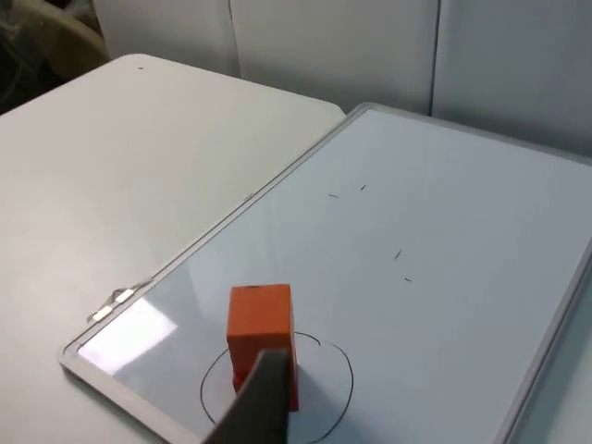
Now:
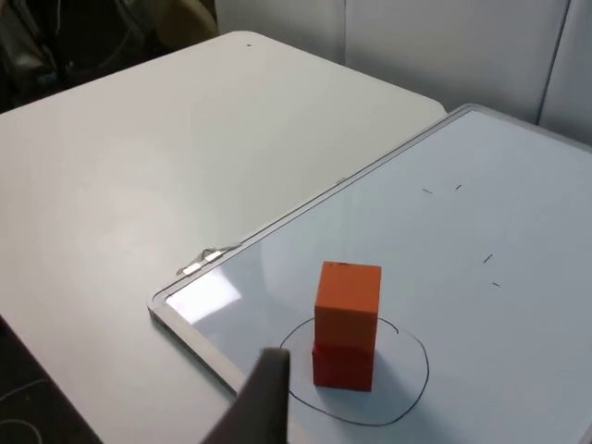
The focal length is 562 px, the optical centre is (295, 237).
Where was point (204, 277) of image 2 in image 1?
[119, 319]
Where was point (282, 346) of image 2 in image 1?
[206, 378]
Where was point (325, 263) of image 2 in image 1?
[233, 289]
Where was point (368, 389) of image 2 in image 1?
[296, 409]
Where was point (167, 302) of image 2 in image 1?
[80, 352]
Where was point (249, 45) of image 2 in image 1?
[141, 68]
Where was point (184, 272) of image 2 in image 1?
[94, 318]
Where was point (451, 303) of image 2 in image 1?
[368, 305]
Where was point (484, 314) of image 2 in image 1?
[400, 311]
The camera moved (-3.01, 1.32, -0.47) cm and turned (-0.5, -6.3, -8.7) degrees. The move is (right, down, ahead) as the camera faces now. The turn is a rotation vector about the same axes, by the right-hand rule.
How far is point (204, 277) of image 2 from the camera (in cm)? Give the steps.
Same point in image 1: (119, 319)
Lens distortion: small
Without the rotation = (119, 319) rotated by (0.5, 6.3, 8.7) degrees = (175, 290)
Disparity in x = 175 - 204 = -29 px
Pixels from centre = 175 - 295 = -120 px
Depth = (focal length * move right - pixels from centre * move ahead) / disparity = (562 * (-3.01) - (-120) * (-0.47)) / (-29) = (-1691.62 - 56.4) / (-29) = -1748.02 / (-29) = 60.3 cm
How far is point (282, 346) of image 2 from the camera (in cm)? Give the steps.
Same point in image 1: (206, 378)
Lens distortion: small
Without the rotation = (206, 378) rotated by (0.5, 6.3, 8.7) degrees = (249, 361)
Disparity in x = 249 - 282 = -33 px
Pixels from centre = 249 - 295 = -46 px
Depth = (focal length * move right - pixels from centre * move ahead) / disparity = (562 * (-3.01) - (-46) * (-0.47)) / (-33) = (-1691.62 - 21.62) / (-33) = -1713.24 / (-33) = 51.9 cm
